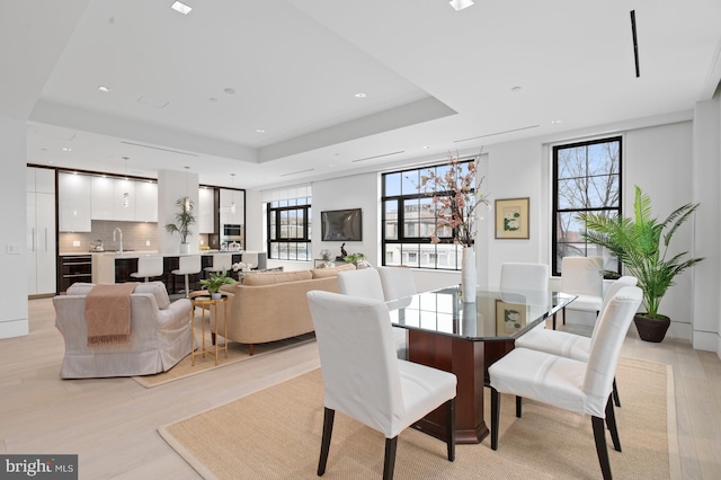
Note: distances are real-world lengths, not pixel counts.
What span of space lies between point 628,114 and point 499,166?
5.52 ft

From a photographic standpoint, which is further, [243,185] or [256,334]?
[243,185]

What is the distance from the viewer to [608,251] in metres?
4.88

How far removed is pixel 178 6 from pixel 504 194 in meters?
4.64

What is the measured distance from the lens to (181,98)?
4543 millimetres

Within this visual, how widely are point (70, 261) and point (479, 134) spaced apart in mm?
8117

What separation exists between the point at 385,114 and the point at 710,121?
3.55 metres

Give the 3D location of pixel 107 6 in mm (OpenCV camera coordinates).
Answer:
(-1891, -1747, 2740)

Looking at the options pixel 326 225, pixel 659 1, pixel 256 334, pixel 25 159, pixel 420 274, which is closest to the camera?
pixel 659 1

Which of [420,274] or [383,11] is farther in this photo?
[420,274]

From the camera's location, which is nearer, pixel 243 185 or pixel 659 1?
pixel 659 1

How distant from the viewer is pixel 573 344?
2475mm

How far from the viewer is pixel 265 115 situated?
17.0 feet

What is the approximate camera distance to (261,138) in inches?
251

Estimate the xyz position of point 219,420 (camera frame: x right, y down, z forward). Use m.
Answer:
(-0.93, 1.18, 2.40)

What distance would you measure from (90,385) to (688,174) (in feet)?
21.1

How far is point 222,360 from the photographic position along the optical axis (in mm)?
3629

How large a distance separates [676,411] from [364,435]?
2.16m

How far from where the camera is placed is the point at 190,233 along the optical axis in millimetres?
7859

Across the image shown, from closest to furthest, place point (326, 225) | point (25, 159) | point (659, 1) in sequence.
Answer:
1. point (659, 1)
2. point (25, 159)
3. point (326, 225)

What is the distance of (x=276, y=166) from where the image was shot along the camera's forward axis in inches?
287

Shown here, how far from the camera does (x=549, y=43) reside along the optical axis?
275 centimetres

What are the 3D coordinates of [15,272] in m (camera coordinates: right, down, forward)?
(-4.25, 0.40, 4.51)
